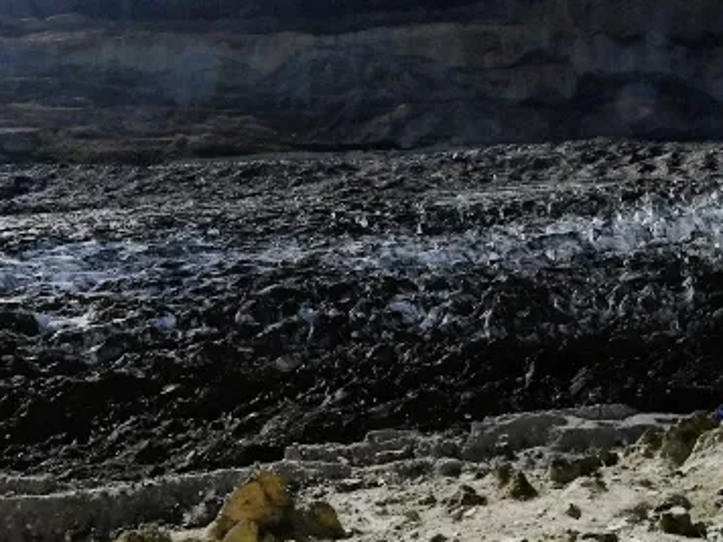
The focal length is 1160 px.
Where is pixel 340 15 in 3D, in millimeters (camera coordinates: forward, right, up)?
(72544, -1375, 15800)

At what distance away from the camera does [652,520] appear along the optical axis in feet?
37.5

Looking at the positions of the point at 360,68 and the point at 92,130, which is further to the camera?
the point at 360,68

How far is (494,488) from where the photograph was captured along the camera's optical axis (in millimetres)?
15216

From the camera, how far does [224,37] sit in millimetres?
65168

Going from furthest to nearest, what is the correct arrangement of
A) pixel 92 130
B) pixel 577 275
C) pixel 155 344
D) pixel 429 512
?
pixel 92 130 > pixel 577 275 > pixel 155 344 > pixel 429 512

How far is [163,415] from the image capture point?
70.2 ft

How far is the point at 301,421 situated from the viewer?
70.0 ft

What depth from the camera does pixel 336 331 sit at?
25568 millimetres

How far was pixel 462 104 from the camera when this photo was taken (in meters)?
58.7

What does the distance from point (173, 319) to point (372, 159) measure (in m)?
23.2

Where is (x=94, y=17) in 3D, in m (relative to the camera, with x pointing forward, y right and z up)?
(77.51, -17.97, 17.08)

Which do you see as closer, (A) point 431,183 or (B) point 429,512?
(B) point 429,512

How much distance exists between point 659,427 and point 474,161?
26937 millimetres

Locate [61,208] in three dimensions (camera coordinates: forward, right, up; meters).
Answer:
(39.59, -10.38, 2.20)

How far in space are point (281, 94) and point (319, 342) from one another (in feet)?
130

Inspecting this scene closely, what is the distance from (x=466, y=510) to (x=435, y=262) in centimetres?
1662

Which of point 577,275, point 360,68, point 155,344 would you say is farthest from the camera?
point 360,68

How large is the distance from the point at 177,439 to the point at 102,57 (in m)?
48.6

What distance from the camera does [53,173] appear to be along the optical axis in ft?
149

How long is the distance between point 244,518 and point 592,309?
49.1 feet

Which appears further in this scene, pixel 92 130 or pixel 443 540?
pixel 92 130

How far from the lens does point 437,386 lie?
23.2 metres
